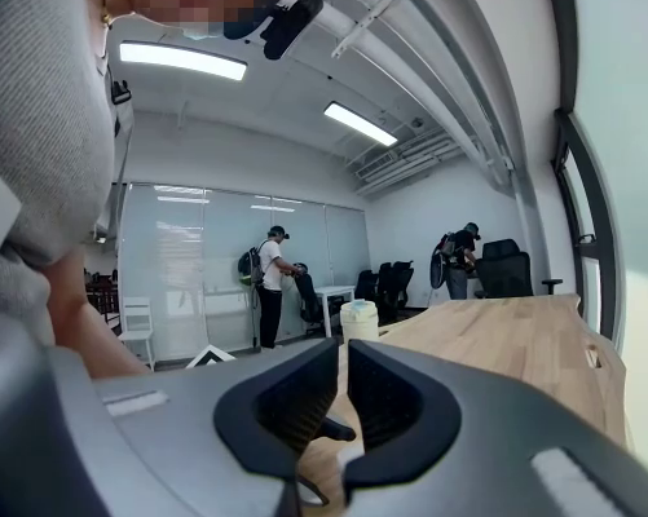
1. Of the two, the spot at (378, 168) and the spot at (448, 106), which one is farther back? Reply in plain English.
The spot at (378, 168) lies farther out.
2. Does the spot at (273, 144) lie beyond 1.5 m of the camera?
yes
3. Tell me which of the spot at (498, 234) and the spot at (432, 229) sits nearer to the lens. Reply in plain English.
The spot at (498, 234) sits closer.
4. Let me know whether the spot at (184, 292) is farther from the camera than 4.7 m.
no
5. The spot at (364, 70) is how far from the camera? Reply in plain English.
Maybe 1.72 m.
